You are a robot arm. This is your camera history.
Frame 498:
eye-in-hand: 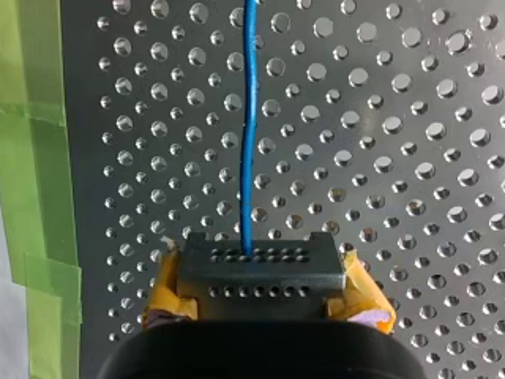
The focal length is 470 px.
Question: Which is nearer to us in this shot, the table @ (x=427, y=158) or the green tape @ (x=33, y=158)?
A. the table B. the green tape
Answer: A. the table

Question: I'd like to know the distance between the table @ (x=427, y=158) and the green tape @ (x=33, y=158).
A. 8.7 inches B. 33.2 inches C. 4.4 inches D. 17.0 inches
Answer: A. 8.7 inches

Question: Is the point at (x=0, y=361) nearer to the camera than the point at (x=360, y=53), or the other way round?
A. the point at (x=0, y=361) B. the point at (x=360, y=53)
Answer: B. the point at (x=360, y=53)

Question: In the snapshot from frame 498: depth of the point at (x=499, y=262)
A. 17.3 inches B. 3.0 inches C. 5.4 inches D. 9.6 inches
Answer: D. 9.6 inches

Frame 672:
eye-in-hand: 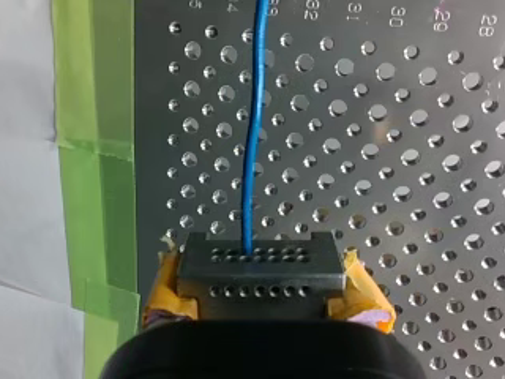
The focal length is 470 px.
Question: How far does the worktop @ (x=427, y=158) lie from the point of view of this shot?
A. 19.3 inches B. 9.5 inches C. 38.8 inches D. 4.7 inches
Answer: B. 9.5 inches

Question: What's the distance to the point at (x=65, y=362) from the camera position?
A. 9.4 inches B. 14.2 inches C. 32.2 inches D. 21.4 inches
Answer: B. 14.2 inches

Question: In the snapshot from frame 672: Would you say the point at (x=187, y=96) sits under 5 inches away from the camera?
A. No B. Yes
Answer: A. No

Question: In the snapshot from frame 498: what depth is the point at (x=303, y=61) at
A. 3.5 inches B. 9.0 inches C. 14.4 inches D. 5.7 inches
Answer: B. 9.0 inches

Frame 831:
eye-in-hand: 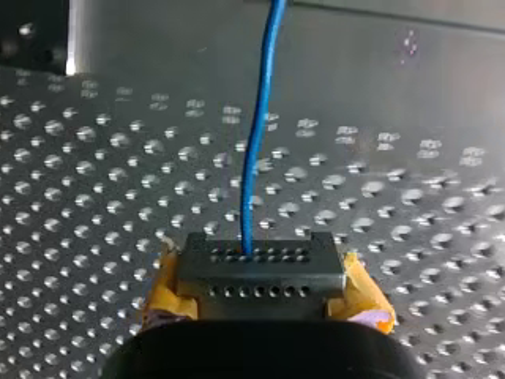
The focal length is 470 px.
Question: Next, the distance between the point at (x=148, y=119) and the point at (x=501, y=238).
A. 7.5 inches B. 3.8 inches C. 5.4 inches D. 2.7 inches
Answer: A. 7.5 inches

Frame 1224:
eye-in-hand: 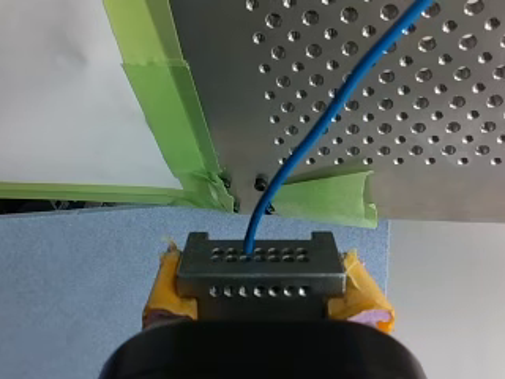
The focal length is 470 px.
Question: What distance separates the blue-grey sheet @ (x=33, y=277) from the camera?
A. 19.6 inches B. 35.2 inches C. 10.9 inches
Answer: A. 19.6 inches

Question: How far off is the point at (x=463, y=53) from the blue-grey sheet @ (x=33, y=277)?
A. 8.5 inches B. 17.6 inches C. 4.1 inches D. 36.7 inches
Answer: B. 17.6 inches

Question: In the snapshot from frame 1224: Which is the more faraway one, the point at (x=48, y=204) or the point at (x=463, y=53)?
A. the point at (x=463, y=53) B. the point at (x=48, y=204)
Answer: B. the point at (x=48, y=204)

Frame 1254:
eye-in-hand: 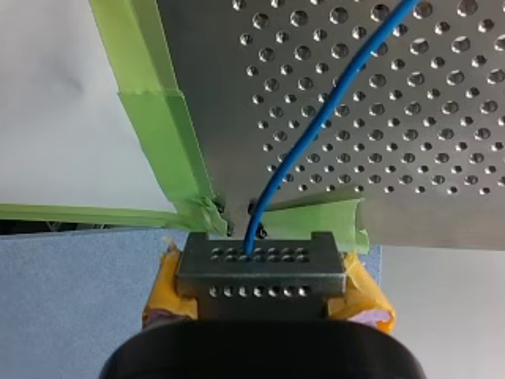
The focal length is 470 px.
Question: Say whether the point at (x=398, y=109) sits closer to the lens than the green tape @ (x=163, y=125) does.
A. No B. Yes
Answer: B. Yes

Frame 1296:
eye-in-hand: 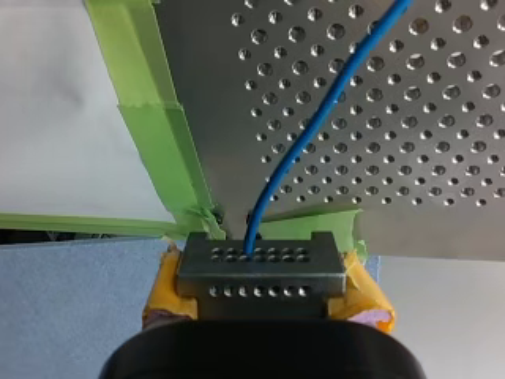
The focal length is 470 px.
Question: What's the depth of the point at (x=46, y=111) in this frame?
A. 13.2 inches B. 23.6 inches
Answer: A. 13.2 inches

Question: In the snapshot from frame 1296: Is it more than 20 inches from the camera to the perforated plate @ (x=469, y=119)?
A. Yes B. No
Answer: B. No

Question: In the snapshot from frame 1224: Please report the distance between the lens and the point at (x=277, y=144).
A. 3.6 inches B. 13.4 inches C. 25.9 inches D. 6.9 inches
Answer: B. 13.4 inches

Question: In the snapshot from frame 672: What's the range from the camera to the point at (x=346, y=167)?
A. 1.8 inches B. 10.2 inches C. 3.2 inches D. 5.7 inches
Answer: B. 10.2 inches

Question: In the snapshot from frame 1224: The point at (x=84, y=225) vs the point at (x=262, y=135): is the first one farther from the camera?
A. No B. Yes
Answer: B. Yes

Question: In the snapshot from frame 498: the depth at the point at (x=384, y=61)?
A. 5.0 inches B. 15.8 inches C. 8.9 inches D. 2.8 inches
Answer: C. 8.9 inches

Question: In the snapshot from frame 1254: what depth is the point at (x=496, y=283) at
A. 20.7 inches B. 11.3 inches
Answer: A. 20.7 inches

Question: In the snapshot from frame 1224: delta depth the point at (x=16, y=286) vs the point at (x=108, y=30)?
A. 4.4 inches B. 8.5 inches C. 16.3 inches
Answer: B. 8.5 inches

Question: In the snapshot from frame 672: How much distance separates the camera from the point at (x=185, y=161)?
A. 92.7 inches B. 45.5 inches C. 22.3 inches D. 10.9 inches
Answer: D. 10.9 inches

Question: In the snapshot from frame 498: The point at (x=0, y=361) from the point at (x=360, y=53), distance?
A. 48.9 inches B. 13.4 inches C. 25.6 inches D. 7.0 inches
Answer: B. 13.4 inches

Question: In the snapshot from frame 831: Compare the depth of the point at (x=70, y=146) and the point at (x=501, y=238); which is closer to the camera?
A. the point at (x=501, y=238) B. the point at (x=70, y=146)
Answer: A. the point at (x=501, y=238)

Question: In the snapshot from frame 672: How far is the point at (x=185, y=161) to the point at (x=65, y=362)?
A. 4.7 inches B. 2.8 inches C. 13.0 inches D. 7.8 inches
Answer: D. 7.8 inches

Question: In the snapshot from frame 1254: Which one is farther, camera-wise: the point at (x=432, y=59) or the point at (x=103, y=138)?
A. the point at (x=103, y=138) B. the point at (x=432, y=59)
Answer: A. the point at (x=103, y=138)

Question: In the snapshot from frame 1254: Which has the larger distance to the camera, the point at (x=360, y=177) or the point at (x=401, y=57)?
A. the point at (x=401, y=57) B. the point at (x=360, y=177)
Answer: B. the point at (x=360, y=177)

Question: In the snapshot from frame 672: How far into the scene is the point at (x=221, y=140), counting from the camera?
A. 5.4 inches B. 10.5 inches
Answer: B. 10.5 inches

